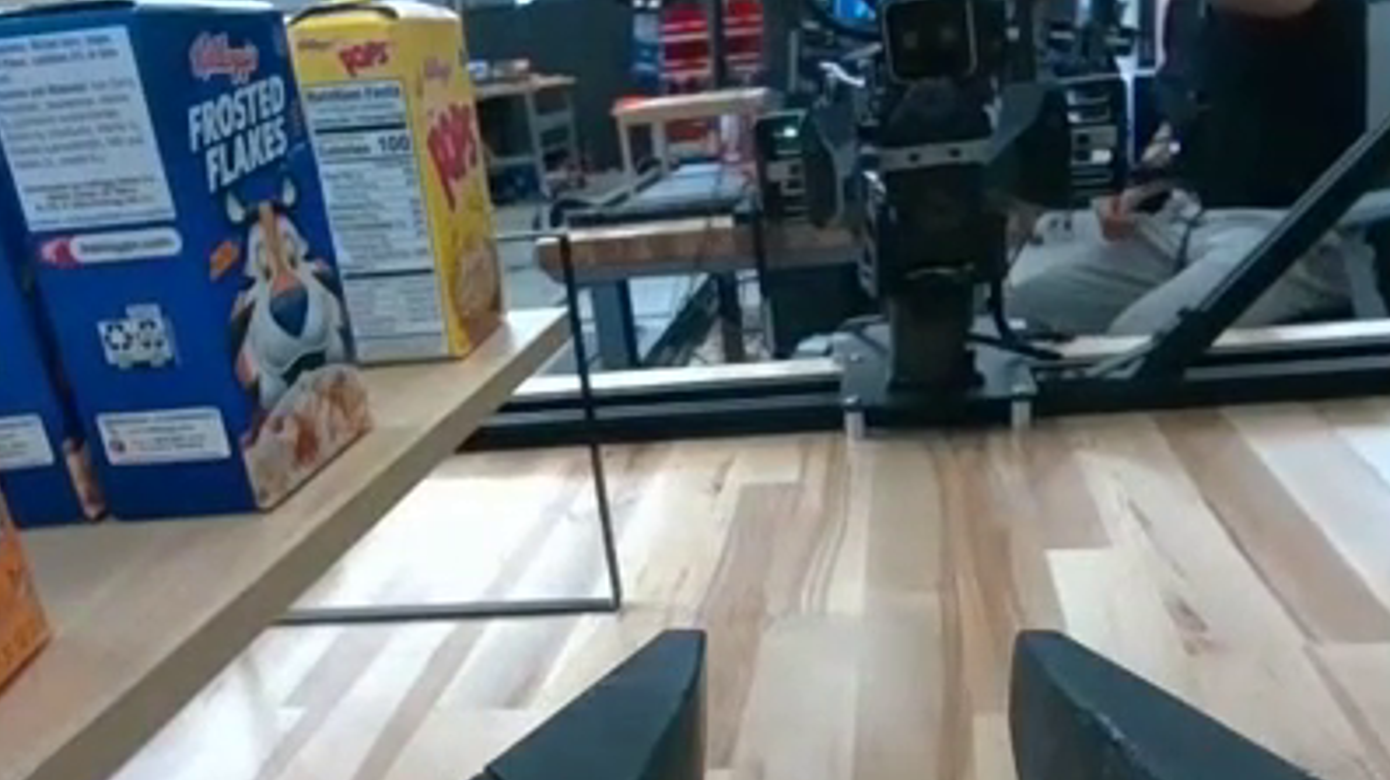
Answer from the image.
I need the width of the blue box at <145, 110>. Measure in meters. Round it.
0.08 m
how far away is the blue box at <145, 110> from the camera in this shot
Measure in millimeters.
249 mm
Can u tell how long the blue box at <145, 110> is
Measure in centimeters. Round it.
12 cm
